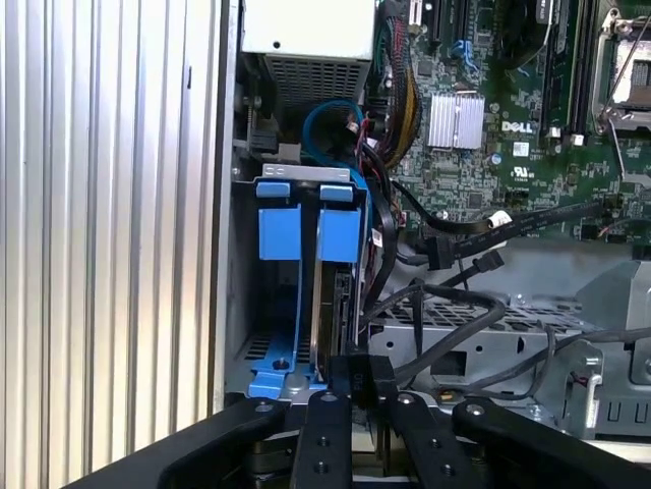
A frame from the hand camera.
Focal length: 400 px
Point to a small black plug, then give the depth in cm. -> (355, 369), 16 cm
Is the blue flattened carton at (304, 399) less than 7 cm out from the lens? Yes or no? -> I'd need a view that shows the blue flattened carton, and this one doesn't.
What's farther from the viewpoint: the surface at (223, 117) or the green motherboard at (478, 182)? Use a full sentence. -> Of the surface at (223, 117) and the green motherboard at (478, 182), the one farther from the camera is the green motherboard at (478, 182).
